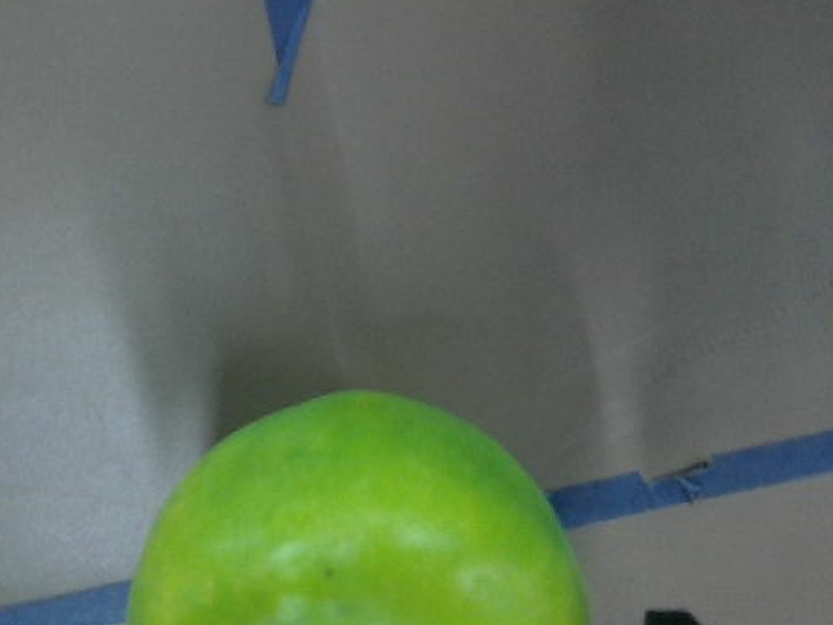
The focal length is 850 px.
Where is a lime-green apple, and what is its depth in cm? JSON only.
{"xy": [358, 593], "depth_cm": 11.9}
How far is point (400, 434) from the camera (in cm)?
13.3
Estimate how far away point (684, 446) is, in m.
0.18
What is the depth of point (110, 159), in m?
0.17
